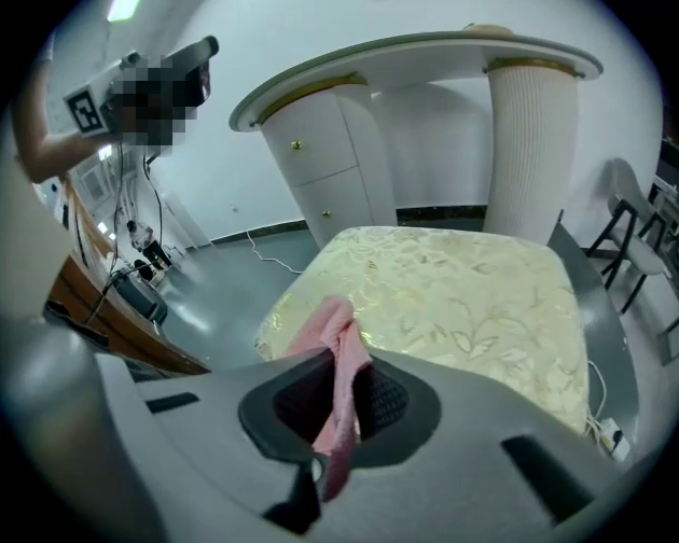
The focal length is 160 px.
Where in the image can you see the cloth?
(338, 349)

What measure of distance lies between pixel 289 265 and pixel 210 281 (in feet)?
3.229

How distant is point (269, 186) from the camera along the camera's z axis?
1149 millimetres

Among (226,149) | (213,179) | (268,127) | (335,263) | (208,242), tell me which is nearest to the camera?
(335,263)

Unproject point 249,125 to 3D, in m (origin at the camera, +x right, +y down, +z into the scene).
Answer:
(-0.296, -0.472, 0.374)

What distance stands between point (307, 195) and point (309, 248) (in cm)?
63.6

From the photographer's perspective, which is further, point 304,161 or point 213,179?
point 213,179

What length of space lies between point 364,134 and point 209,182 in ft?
5.789

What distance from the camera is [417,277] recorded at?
15.9cm

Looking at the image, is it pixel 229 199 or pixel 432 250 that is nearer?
pixel 432 250

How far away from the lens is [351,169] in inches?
16.63

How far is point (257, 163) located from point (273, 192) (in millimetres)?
261

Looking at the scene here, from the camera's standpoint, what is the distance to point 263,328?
18.8cm

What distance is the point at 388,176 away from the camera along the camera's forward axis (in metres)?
0.528

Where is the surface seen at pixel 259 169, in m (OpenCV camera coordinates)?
(-0.625, -0.782, 1.050)

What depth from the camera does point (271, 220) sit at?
4.703ft

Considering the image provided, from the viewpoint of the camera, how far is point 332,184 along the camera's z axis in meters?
0.445

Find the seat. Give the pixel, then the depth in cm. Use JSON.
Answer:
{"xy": [458, 296], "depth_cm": 13.1}

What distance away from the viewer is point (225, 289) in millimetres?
1153
